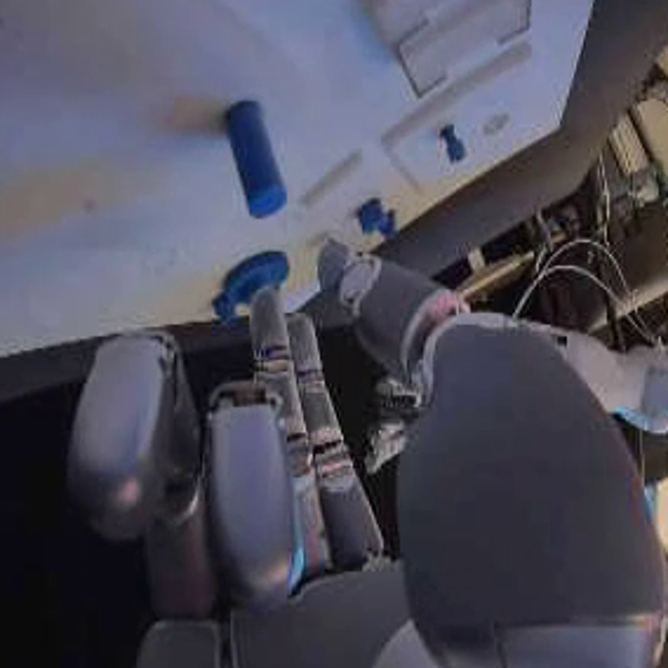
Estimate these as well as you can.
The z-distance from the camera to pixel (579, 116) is 250 millimetres.
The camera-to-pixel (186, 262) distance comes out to 215 millimetres.
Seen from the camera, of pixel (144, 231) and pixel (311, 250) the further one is pixel (311, 250).
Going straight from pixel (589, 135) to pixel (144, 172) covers 477 millimetres.
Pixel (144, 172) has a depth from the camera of 133 millimetres.
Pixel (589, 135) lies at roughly 302 millimetres from the camera.
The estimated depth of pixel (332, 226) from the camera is 279 millimetres.
